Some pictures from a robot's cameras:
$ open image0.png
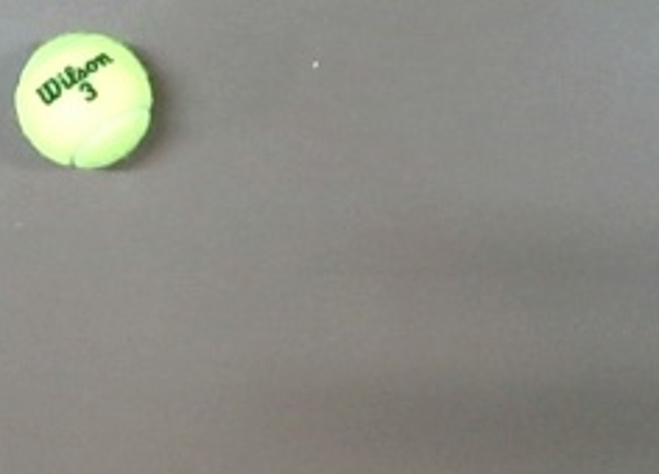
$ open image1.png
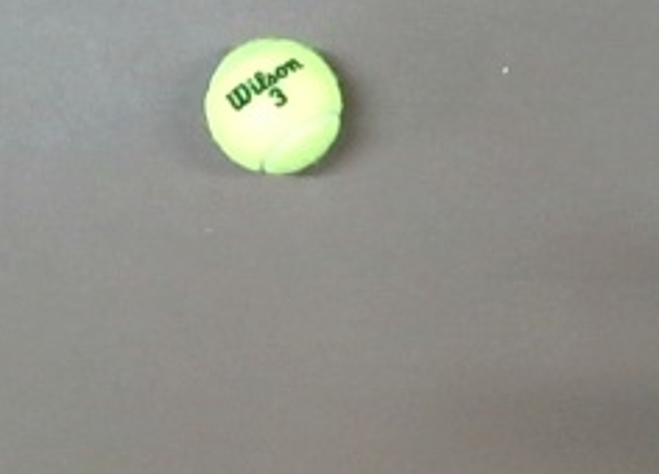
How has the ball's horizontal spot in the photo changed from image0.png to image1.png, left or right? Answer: right
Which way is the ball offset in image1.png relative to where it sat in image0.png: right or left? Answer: right
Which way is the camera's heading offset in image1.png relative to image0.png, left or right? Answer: left
